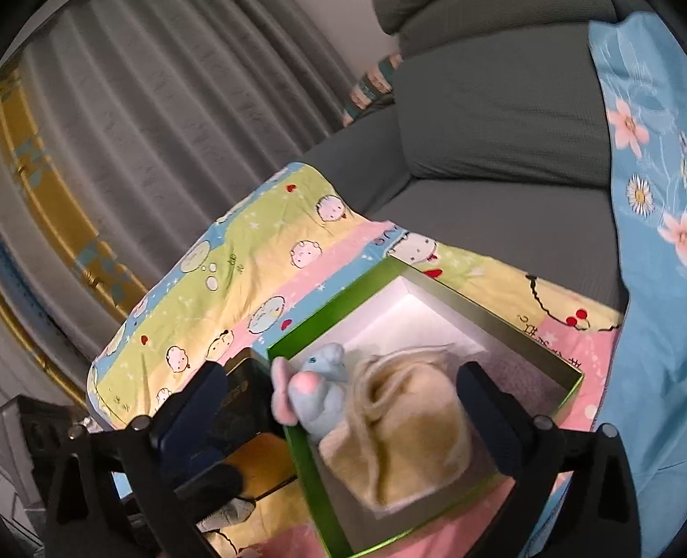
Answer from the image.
Q: For the point at (142, 226) and the point at (134, 375), which is farther from the camera?
A: The point at (142, 226)
Q: How long would a straight line from the point at (471, 403) to the point at (321, 437) be? Give it in inches. Roughly is fine.
A: 7 inches
Q: Please compare the point at (325, 343) and the point at (471, 403) and say which is nearer to the camera.
A: The point at (471, 403)
